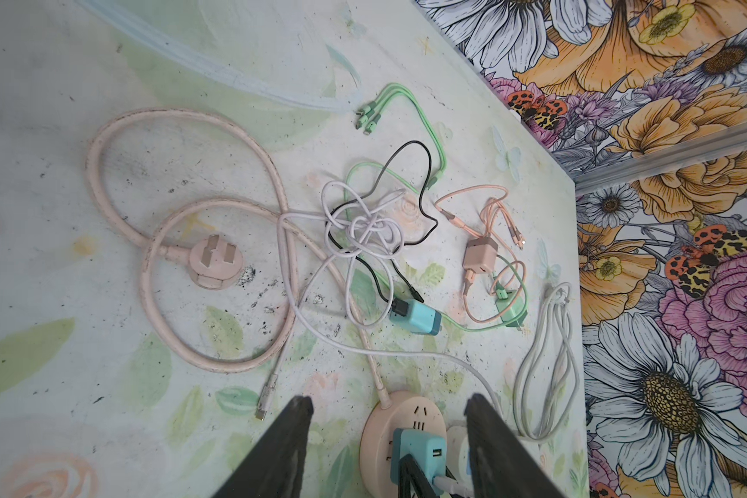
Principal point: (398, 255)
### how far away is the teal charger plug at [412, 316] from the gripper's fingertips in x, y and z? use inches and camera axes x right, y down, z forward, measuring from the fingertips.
(1.0, 0.7, 8.6)

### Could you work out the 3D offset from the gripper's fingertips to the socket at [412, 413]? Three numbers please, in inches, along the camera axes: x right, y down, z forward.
(1.0, 4.4, 8.3)

